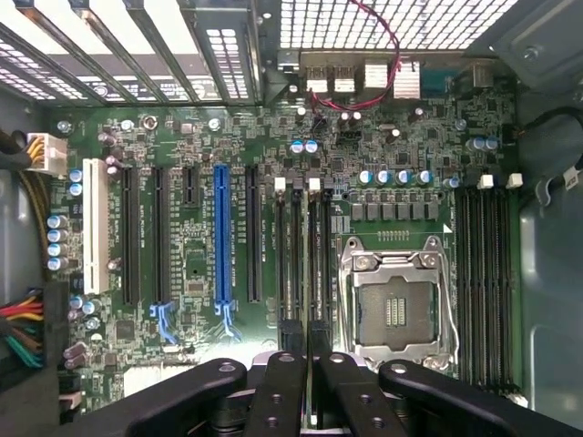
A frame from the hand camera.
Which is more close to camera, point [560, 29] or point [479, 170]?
point [560, 29]
